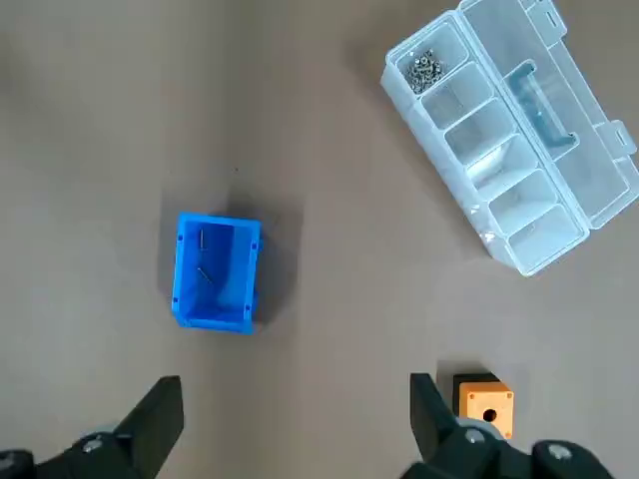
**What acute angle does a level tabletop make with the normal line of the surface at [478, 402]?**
89°

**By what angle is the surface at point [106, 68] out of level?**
0°

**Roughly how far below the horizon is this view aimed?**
84°

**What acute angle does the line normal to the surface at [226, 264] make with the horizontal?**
90°

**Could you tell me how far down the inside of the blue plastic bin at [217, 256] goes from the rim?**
0.076 meters

